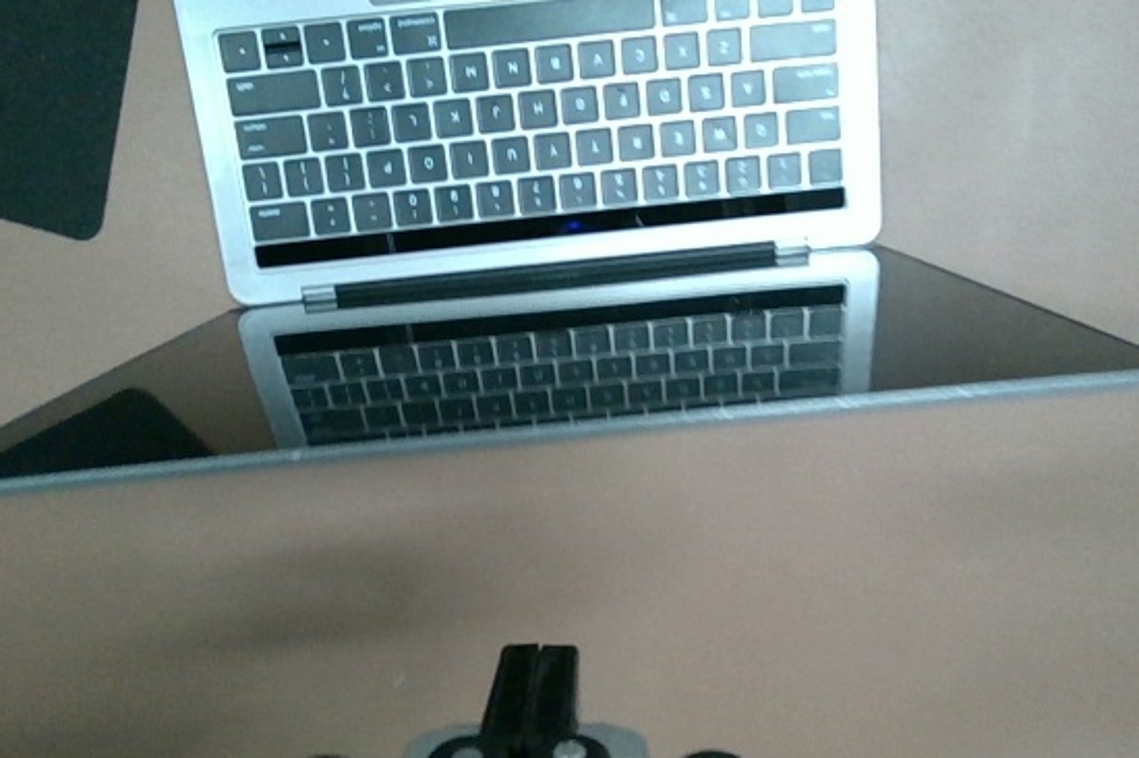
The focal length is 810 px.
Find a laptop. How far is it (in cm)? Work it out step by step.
Position in the image: (508, 90)
Edge pixels: (193, 97), (877, 97)
Size in the image = 877 - 193 = 684 px
Physical size ≈ 30.3 cm
Distance from the camera = focal length · physical size / size in the image = 810 · 30.3 / 684 = 35.9 cm
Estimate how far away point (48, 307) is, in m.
0.376
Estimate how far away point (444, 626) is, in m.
0.411
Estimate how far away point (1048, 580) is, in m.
0.411
